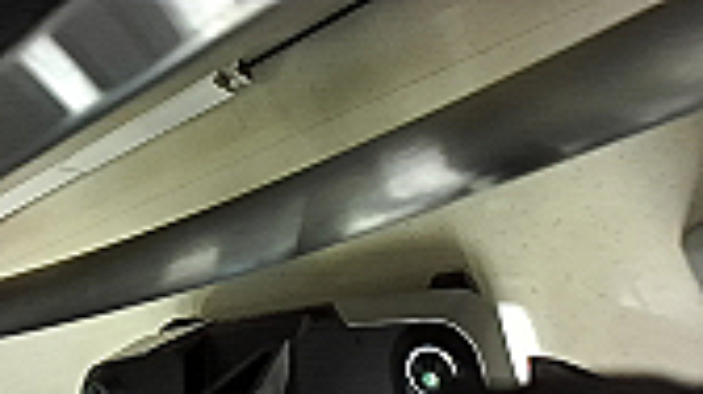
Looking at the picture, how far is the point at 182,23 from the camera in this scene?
0.17m

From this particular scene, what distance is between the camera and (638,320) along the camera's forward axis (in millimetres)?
591

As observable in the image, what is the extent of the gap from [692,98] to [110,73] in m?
0.25

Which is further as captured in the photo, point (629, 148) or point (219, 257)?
point (629, 148)

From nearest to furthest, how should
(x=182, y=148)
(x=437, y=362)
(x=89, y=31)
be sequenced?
(x=89, y=31) < (x=437, y=362) < (x=182, y=148)

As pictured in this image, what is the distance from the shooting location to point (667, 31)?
0.17 m

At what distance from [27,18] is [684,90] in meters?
0.31

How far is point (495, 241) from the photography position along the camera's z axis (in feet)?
2.21

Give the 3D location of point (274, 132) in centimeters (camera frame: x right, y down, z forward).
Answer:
(-17.3, -14.7, 85.4)

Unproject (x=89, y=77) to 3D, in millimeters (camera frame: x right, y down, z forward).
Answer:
(-125, -57, 181)

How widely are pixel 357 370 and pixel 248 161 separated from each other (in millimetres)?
568

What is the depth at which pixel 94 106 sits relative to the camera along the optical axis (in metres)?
0.18

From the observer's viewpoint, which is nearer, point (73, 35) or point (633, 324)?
point (73, 35)

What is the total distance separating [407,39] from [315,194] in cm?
64.5

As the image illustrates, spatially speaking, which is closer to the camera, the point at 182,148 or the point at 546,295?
the point at 546,295

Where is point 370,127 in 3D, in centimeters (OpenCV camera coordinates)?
(4.0, -14.1, 77.2)

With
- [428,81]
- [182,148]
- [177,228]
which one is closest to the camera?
[177,228]

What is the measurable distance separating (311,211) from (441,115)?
0.290ft

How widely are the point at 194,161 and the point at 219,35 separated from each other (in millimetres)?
839

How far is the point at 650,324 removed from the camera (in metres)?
0.58

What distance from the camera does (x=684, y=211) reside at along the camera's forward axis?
0.58 m

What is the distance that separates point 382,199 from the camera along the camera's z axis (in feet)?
0.65

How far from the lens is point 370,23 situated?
2.585 feet
